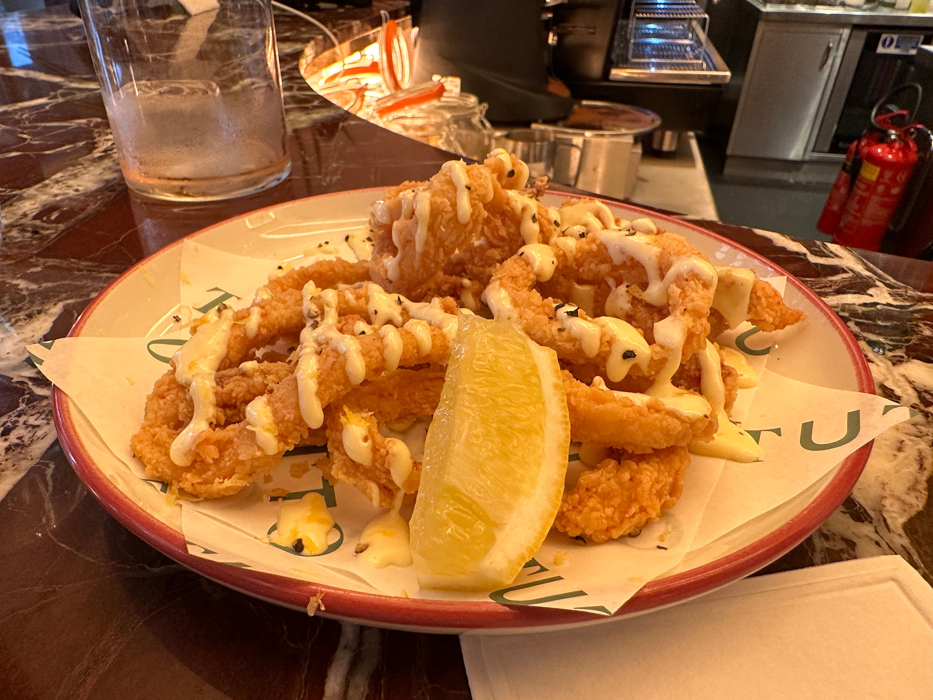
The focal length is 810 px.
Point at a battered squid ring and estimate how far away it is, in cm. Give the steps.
Pixel: (240, 438)
Edges: (144, 466), (447, 338)
Size in pixels = √((447 − 144)² + (466 − 338)²) = 329 px
Physical size ≈ 9.6 cm
Distance = focal length × physical size / size in pixels = 810 × 9.6 / 329 = 23.6 cm
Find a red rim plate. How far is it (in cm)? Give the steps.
Pixel: (438, 607)
Edges: (125, 523), (841, 501)
Size in pixels = √((841 − 125)² + (523 − 501)²) = 716 px
Physical size ≈ 18.1 cm
Distance = focal length × physical size / size in pixels = 810 × 18.1 / 716 = 20.5 cm
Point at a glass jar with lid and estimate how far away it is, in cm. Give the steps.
Pixel: (463, 124)
Edges: (444, 93), (484, 156)
Size in pixels = √((484 − 444)² + (156 − 93)²) = 75 px
Physical size ≈ 5.6 cm
Distance = focal length × physical size / size in pixels = 810 × 5.6 / 75 = 60.5 cm
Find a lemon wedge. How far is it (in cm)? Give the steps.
Pixel: (490, 460)
Edges: (465, 589), (514, 327)
Size in pixels = √((514 − 465)² + (589 − 327)²) = 267 px
Physical size ≈ 6.9 cm
Distance = focal length × physical size / size in pixels = 810 × 6.9 / 267 = 20.9 cm
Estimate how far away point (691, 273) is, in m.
0.25
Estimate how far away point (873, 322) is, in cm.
31.8
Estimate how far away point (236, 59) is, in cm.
36.7
